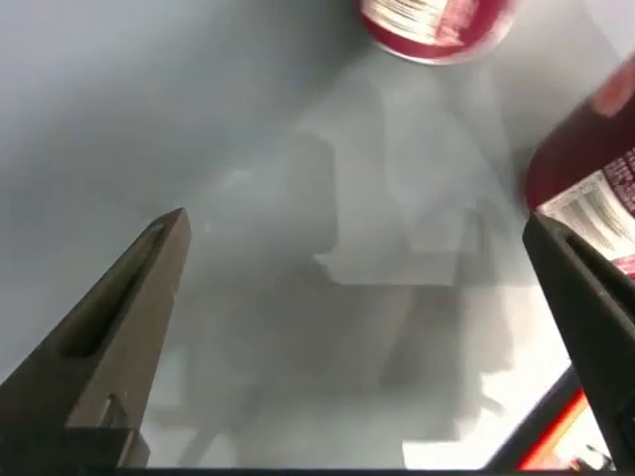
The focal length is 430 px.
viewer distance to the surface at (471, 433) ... 14.3 centimeters
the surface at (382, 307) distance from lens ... 15.6 centimeters
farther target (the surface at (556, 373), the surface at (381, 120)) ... The surface at (381, 120)
